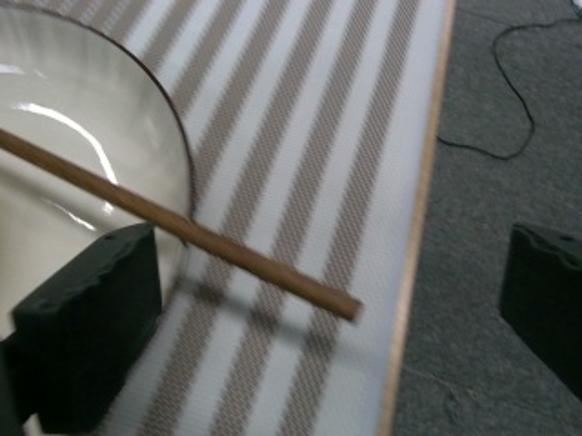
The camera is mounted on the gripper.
Operator: What's the distance to the wooden chopstick at <146, 213> from the camera position? I need it in m.
Robot: 0.134 m
Operator: Depth to the spot at <511, 57>, please. I need it in m.
Robot: 1.075 m
Operator: How far away from the viewer does the spot at <164, 402> sit? I need it in m.
Robot: 0.137 m
Operator: What's the spatial distance between the wooden chopstick at <146, 213> and the spot at <42, 193>? I need it in m.
Robot: 0.053 m
